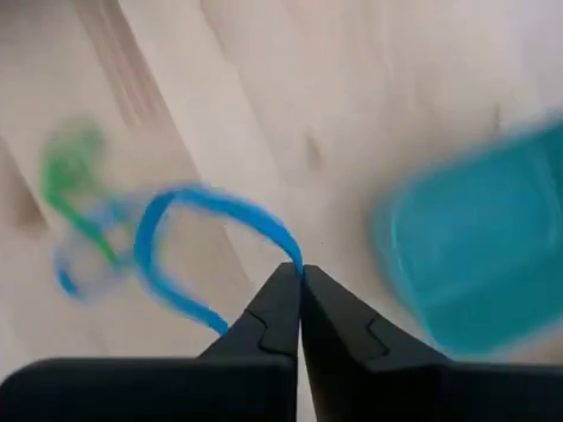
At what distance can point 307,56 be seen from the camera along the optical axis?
24.0 cm

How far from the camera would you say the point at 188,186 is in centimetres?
23.1

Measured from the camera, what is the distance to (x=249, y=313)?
7.3 cm

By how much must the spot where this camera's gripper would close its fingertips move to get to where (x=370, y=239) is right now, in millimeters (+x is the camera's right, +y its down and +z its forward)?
(52, 0, 143)

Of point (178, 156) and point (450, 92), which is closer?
point (178, 156)

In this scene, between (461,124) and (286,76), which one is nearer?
(286,76)

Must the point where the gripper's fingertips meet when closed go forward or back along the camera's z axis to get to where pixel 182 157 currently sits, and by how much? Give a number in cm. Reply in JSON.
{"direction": "forward", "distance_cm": 12.0}

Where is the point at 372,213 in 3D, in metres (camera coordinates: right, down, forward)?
(0.059, 0.002, 0.251)

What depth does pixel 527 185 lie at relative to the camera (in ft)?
0.88

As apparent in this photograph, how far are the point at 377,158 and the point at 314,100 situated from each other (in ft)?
0.18

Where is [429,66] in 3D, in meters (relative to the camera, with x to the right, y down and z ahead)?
(0.097, -0.095, 0.254)

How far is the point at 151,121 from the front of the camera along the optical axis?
0.23 meters

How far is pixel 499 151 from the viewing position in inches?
10.34

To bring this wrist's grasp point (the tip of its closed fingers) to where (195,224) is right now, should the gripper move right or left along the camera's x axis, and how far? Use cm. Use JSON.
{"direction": "left", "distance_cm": 5.9}

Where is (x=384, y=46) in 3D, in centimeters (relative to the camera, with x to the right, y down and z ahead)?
(6.6, -10.6, 24.8)

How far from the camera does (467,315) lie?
0.774 ft

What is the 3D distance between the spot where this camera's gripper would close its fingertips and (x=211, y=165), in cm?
14.1

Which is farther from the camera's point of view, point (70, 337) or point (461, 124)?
point (461, 124)

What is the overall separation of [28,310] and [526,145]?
0.34m

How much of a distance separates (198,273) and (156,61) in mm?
131

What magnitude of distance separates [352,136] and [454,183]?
77 mm

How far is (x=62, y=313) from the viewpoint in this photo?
0.729 feet

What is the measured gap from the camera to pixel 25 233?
21.7 centimetres

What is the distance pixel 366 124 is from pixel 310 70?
0.163ft

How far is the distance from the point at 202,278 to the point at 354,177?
0.383 ft
